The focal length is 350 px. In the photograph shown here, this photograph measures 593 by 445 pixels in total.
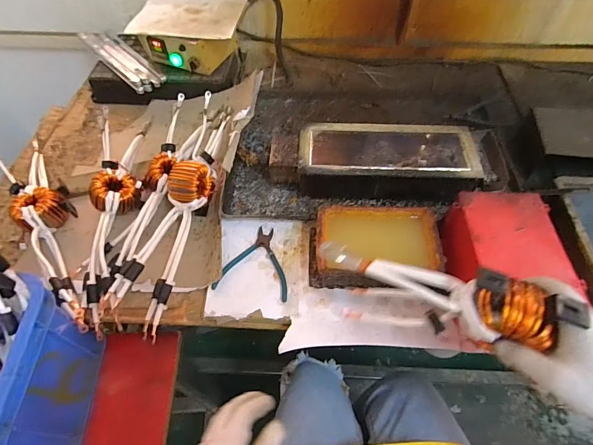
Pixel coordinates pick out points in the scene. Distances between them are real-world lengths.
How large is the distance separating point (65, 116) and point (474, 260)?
985 mm

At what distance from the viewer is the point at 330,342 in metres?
0.53

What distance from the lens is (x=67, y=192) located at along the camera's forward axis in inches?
29.78

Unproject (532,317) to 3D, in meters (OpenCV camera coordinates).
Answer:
(0.226, 0.090, 0.322)

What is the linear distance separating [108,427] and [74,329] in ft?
0.53

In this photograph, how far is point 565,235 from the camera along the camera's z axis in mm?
603

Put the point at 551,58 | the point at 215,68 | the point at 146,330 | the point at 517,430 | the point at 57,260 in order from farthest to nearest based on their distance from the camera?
the point at 517,430
the point at 551,58
the point at 215,68
the point at 57,260
the point at 146,330

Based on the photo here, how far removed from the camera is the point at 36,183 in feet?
2.41

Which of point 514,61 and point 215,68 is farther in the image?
point 514,61

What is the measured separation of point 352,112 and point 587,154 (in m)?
0.51

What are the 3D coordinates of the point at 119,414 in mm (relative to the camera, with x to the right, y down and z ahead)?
(-281, 306, 571)

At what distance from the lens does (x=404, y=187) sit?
67.4cm

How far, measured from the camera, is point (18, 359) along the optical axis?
1.435ft

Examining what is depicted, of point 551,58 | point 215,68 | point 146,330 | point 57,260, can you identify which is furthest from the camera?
point 551,58

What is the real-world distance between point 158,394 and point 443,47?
1.13 meters

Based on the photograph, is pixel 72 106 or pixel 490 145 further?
pixel 72 106

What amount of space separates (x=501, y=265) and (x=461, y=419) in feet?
3.60

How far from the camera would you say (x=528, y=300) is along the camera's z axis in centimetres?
32.9

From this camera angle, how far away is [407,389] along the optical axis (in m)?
0.59

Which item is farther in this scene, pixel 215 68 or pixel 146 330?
pixel 215 68

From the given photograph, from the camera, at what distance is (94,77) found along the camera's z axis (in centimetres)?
91.3

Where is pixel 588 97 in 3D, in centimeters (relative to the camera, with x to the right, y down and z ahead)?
(79.7, -34.2, 90.9)

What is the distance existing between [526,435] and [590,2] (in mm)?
1336
